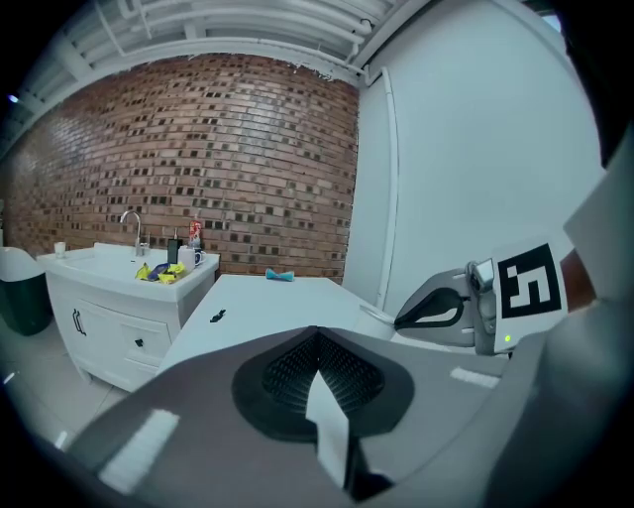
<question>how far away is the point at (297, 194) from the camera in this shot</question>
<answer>The point at (297, 194) sits about 90.9 cm away.</answer>
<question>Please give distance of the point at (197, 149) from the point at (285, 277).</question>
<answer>I get 94.4 cm.</answer>
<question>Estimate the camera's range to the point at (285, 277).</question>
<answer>72.7 cm from the camera.</answer>
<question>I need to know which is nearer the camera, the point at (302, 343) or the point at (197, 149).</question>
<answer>The nearer one is the point at (302, 343).</answer>
